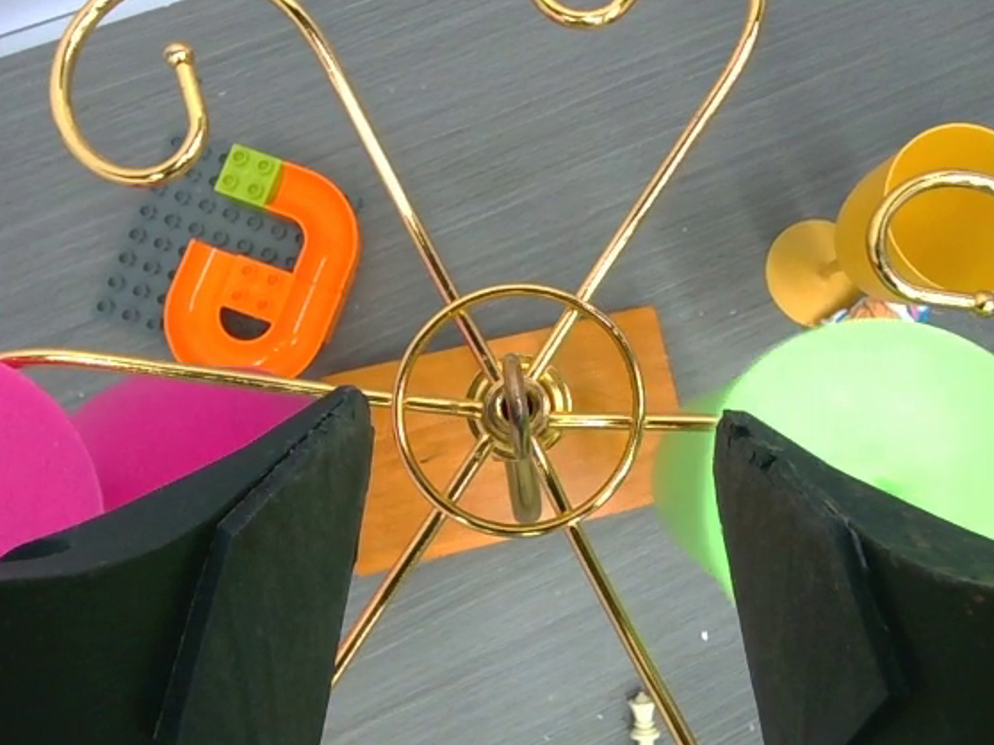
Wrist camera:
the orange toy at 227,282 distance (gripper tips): 14.8 inches
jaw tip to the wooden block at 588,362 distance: 13.1 inches
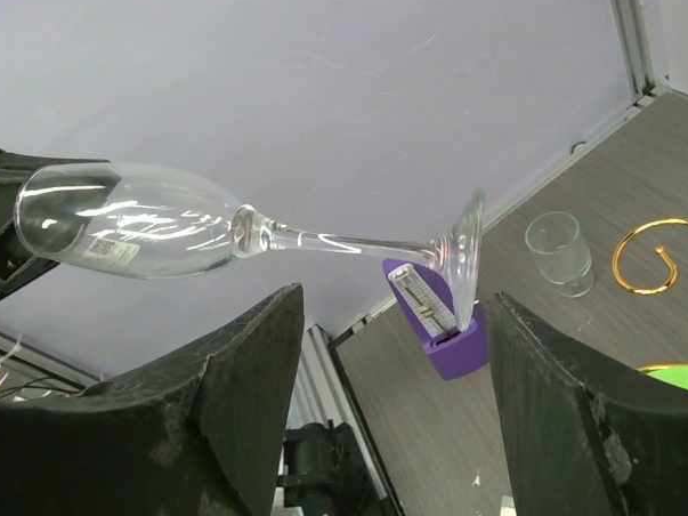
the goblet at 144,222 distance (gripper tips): 5.6 inches
